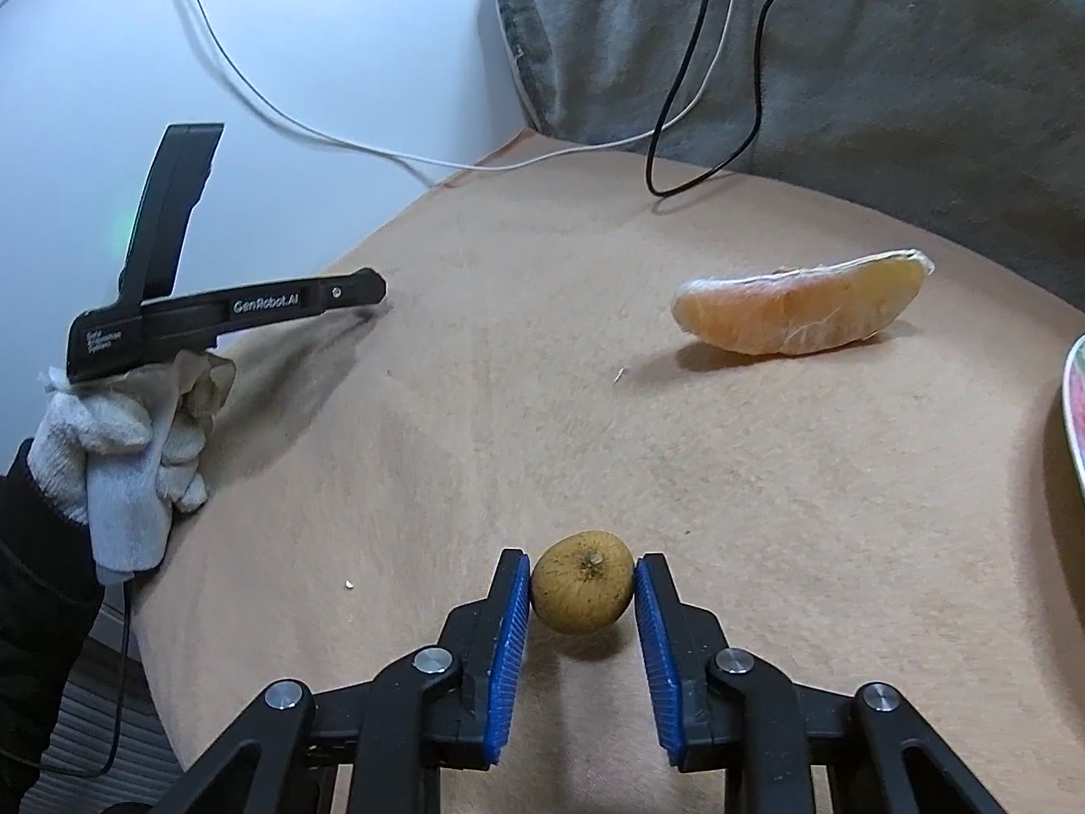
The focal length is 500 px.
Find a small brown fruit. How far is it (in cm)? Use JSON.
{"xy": [580, 585], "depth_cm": 10.9}
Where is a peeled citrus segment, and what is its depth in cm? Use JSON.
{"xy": [830, 305], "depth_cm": 17.1}
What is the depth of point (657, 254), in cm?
24.7
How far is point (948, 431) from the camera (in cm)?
14.8
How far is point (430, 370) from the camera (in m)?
0.23
